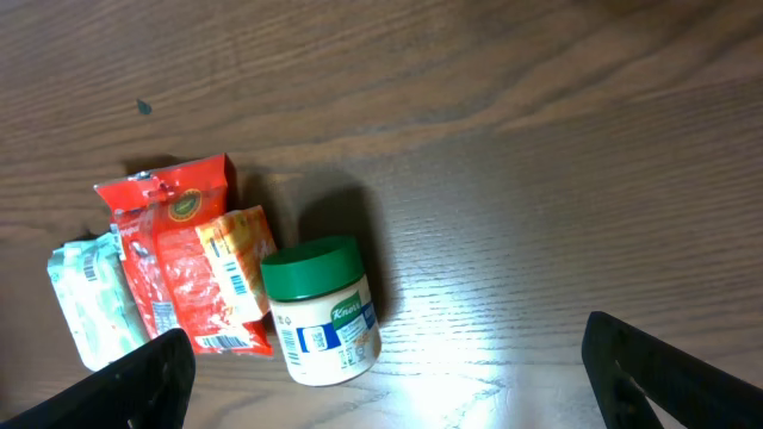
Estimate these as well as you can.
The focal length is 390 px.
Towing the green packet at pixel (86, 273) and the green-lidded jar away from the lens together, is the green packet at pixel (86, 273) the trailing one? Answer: no
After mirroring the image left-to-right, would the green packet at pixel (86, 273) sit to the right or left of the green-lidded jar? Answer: right
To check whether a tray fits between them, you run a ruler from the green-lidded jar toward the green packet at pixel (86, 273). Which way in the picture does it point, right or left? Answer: left
